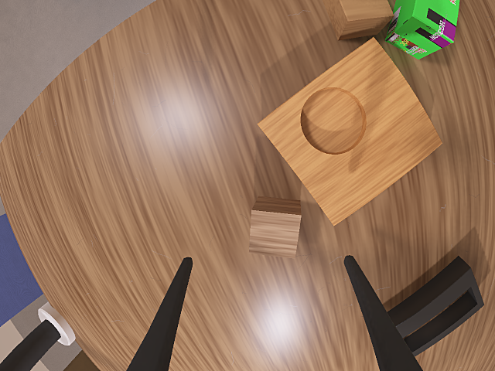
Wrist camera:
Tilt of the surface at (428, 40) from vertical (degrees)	0
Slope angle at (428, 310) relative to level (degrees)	1
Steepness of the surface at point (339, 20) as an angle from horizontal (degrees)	90
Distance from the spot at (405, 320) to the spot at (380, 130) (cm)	16.8
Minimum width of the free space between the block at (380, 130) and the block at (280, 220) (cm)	1.2
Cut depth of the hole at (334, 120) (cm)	1.0
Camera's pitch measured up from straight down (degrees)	18
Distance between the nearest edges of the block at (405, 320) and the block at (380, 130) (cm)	11.7
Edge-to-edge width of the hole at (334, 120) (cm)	4.2
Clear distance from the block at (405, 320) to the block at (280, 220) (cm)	12.7
